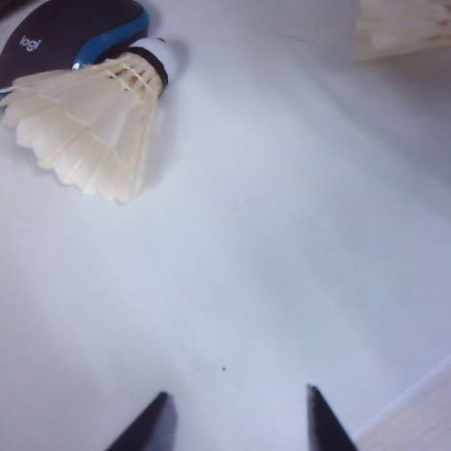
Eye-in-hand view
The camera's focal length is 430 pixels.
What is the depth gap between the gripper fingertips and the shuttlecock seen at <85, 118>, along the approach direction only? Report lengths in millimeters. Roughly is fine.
about 112 millimeters

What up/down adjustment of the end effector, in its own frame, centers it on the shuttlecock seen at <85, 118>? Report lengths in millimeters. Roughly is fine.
33 millimeters up

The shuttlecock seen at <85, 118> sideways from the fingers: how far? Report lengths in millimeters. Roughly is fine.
72 millimeters left

